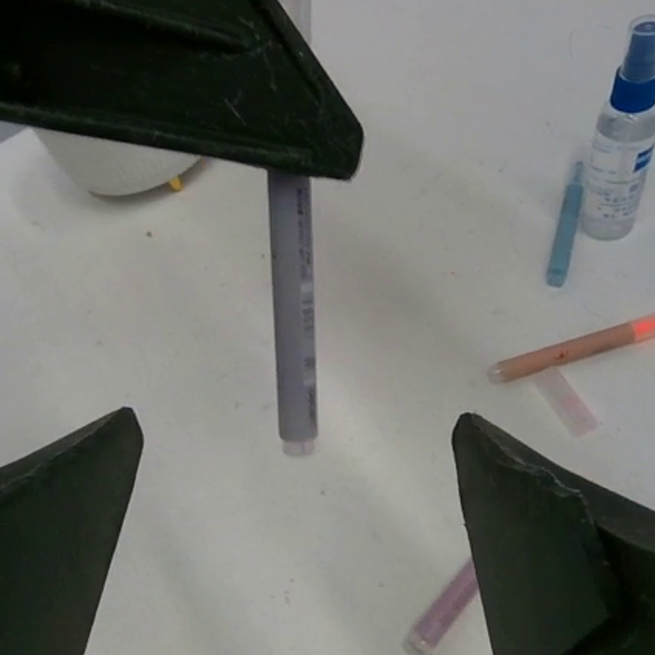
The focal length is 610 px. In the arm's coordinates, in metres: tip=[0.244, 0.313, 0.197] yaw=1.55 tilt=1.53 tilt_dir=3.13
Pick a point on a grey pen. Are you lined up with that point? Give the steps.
Grey pen: at (291, 196)
Spot straight below the gripper: (388, 613)
Offset right in the picture ≈ 0.007 m (as if seen from straight overhead; perspective puts the point's pixel left of the landing spot)
Offset up in the picture ≈ 0.042 m
Picture right, in the arm's axes = (cos(yaw), sin(yaw)) = (cos(1.55), sin(1.55)) = (0.021, 1.000)
Picture up, in the arm's axes = (-sin(yaw), cos(yaw)) = (-1.000, 0.021)
Move = offset right · picture right + offset up · picture up = 0.007 · (0.021, 1.000) + 0.042 · (-1.000, 0.021) = (-0.042, 0.008) m
Target = tip + move = (0.244, 0.313) + (-0.042, 0.008) = (0.202, 0.321) m
Length of the move = √((-0.042)² + 0.008²) = 0.043 m
Lined up (within 0.02 m)? 0.043 ≥ 0.02, so no
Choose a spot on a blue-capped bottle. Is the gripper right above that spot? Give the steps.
Blue-capped bottle: at (623, 144)
Spot straight below the gripper: (388, 613)
Offset right in the picture ≈ 0.151 m
Offset up in the picture ≈ 0.212 m
Picture right, in the arm's axes = (cos(yaw), sin(yaw)) = (cos(1.55), sin(1.55)) = (0.021, 1.000)
Picture up, in the arm's axes = (-sin(yaw), cos(yaw)) = (-1.000, 0.021)
Move = offset right · picture right + offset up · picture up = 0.151 · (0.021, 1.000) + 0.212 · (-1.000, 0.021) = (-0.209, 0.155) m
Target = tip + move = (0.244, 0.313) + (-0.209, 0.155) = (0.035, 0.468) m
Length of the move = √((-0.209)² + 0.155²) = 0.260 m
Lined up (within 0.02 m)? 0.260 ≥ 0.02, so no
